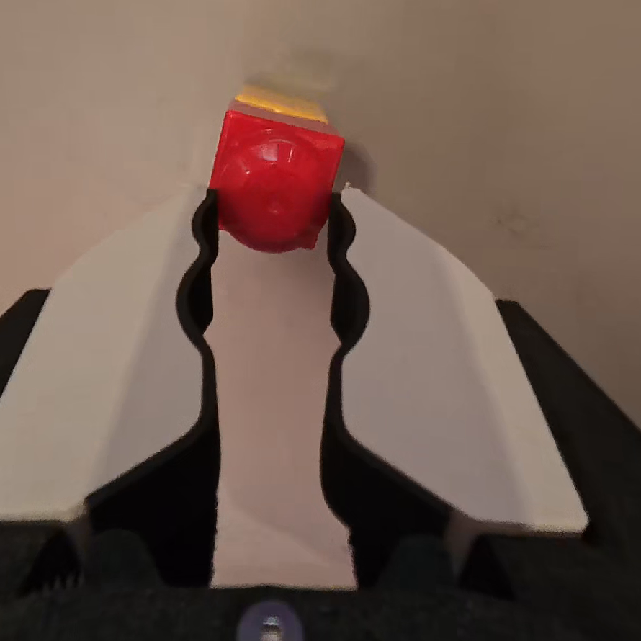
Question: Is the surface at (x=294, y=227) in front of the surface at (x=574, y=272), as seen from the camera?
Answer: yes

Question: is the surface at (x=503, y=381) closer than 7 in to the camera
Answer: yes

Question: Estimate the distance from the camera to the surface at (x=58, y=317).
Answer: 3.4 in

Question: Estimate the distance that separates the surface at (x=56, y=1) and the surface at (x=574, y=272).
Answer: 9.1 in

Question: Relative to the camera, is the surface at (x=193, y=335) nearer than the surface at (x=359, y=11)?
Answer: yes

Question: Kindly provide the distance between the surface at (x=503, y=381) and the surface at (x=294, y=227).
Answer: 2.5 in

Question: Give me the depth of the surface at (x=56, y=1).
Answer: 7.4 in

